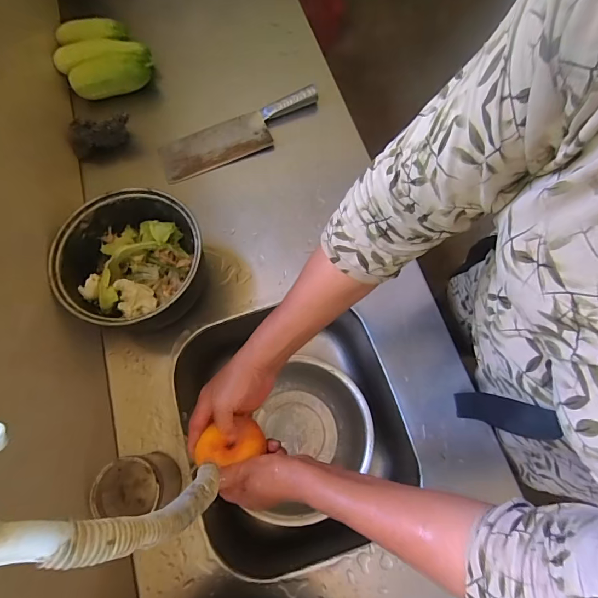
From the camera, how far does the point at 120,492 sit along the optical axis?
0.52 metres

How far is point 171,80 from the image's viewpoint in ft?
2.67

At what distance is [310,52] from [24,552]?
895mm

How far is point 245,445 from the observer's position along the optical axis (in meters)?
0.46

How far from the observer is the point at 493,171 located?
26.7cm

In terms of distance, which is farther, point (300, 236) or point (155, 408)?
point (300, 236)

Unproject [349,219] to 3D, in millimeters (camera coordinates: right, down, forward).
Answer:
(49, -77, 374)

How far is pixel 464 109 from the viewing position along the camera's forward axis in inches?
10.39

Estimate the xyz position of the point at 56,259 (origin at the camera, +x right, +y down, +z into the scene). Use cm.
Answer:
(-34.1, -5.6, 54.8)

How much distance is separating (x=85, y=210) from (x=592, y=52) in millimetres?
590

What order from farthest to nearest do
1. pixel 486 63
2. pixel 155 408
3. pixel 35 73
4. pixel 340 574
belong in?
pixel 35 73, pixel 155 408, pixel 340 574, pixel 486 63

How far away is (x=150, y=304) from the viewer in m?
0.58

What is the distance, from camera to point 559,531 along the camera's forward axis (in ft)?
0.96

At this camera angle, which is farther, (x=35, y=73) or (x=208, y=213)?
(x=35, y=73)

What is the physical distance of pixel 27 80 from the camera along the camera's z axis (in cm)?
76.3

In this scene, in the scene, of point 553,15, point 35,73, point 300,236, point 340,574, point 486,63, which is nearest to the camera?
point 553,15

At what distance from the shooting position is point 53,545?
202mm

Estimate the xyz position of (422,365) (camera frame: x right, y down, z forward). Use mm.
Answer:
(195, 105, 615)

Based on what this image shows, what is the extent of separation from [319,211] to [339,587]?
0.55m

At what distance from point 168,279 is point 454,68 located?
5.494 ft

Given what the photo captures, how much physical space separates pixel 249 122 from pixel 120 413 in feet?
1.81

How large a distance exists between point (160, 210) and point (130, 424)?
32.4cm

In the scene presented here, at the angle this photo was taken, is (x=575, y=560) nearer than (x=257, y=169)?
Yes
